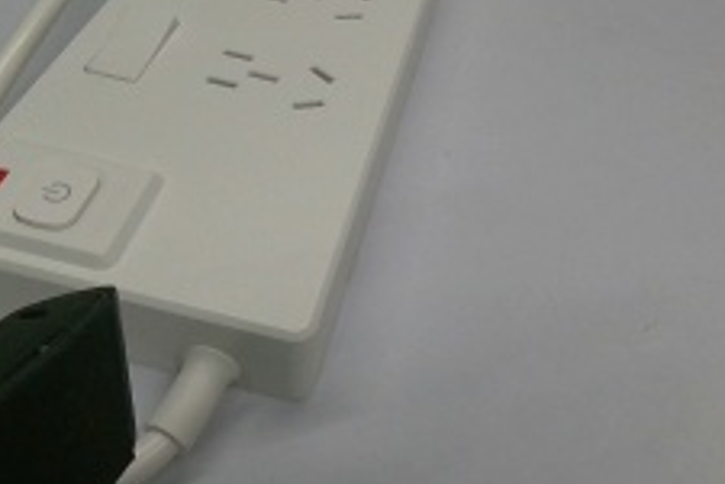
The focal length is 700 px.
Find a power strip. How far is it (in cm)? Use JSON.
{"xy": [165, 179], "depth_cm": 16.0}
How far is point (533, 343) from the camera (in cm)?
17.8
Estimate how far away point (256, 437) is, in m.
0.15
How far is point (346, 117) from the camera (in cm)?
18.2
